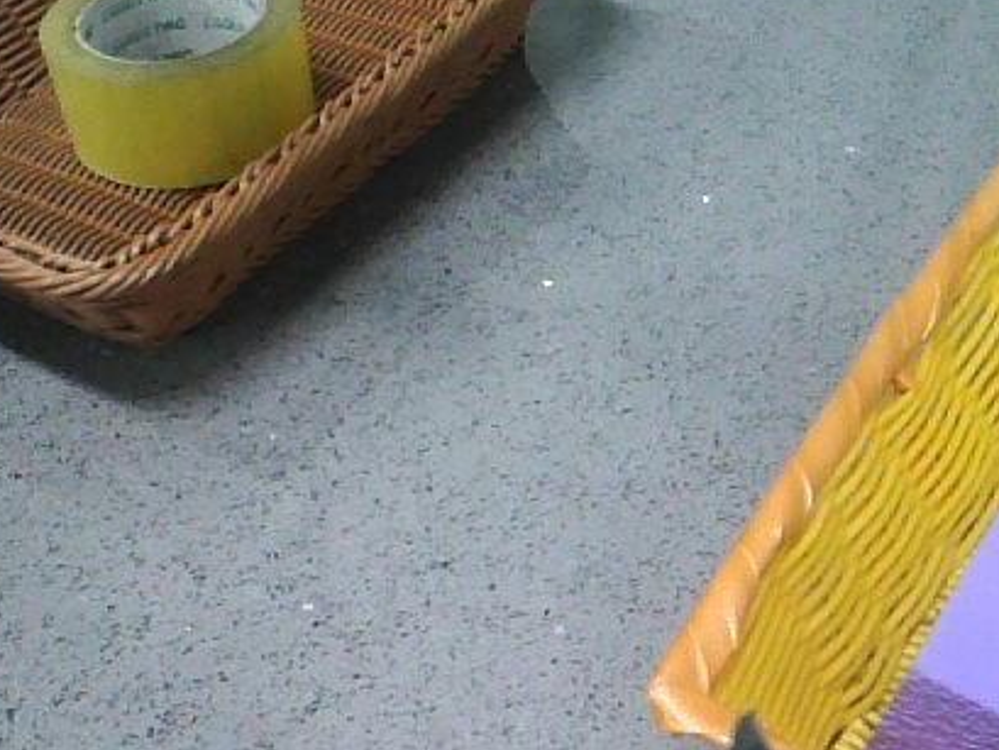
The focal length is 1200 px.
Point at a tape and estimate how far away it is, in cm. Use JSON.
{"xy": [179, 69], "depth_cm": 47.8}
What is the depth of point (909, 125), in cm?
53.7
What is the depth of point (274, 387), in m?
0.453
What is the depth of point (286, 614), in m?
0.383
